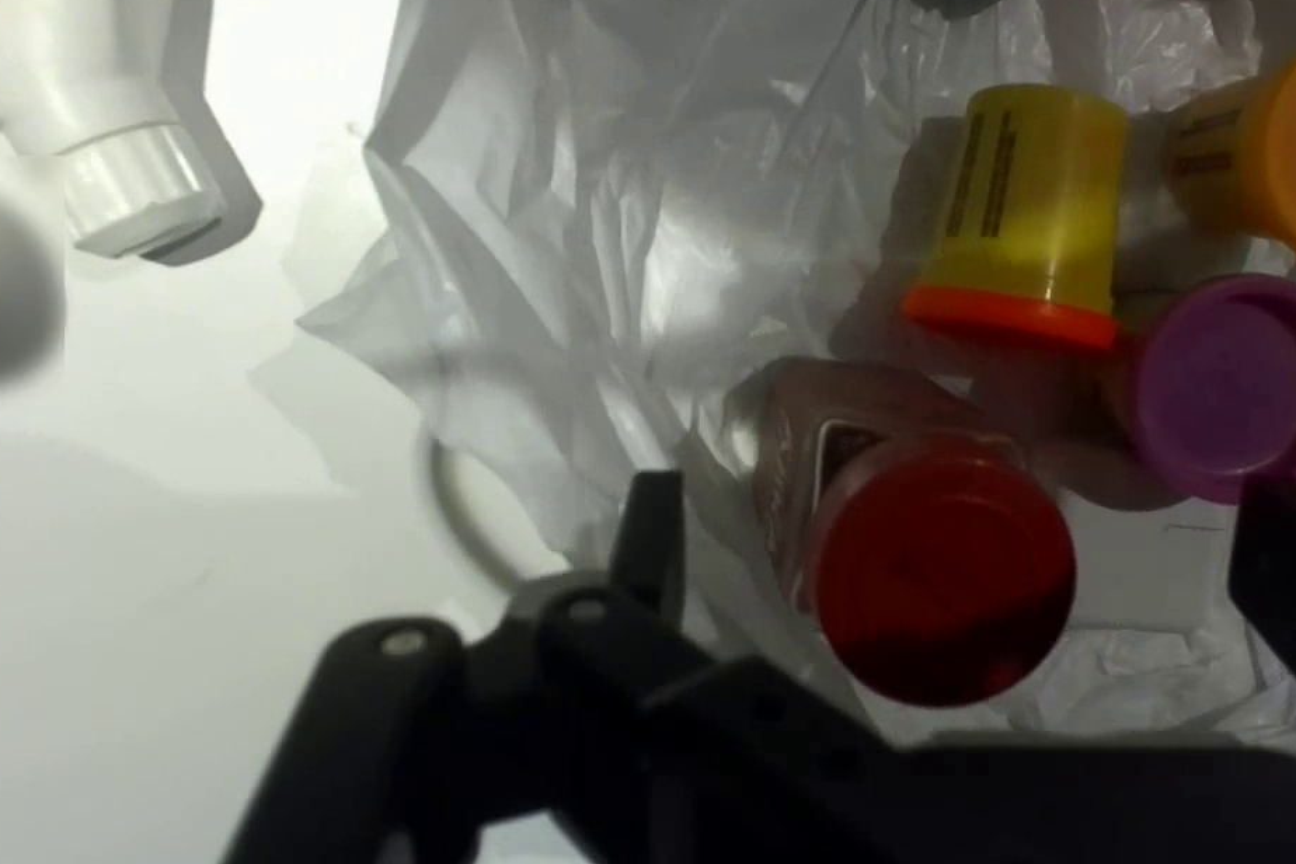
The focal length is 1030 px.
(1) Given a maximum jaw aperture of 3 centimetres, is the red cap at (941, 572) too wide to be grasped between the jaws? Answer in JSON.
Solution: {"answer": true}
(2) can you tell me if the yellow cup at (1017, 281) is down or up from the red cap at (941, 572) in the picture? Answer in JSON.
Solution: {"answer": "up"}
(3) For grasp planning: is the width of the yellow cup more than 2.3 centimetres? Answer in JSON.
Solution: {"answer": true}
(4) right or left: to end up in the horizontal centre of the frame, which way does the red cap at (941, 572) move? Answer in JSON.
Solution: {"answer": "left"}
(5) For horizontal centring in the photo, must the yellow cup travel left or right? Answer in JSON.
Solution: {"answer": "left"}
